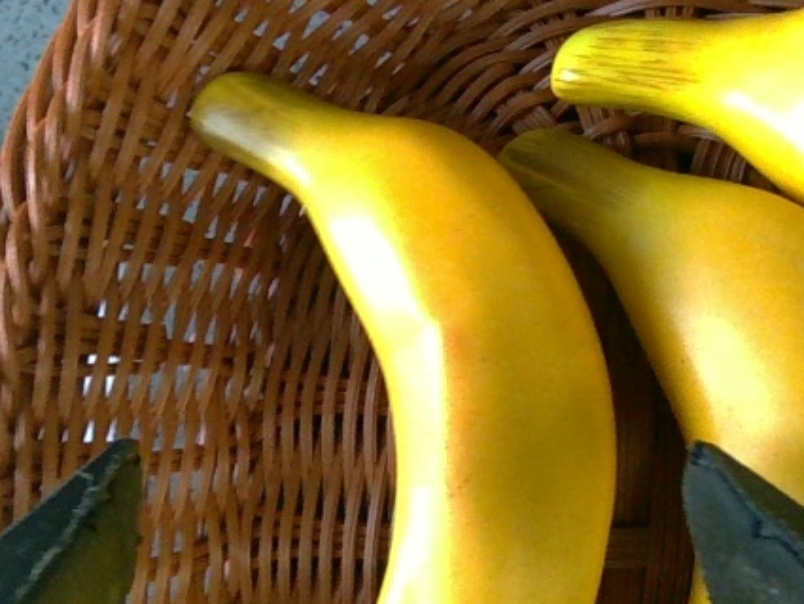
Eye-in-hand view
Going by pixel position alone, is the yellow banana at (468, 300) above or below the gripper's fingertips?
Above
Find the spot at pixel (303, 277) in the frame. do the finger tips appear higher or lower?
Lower
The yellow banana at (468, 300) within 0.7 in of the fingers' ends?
No
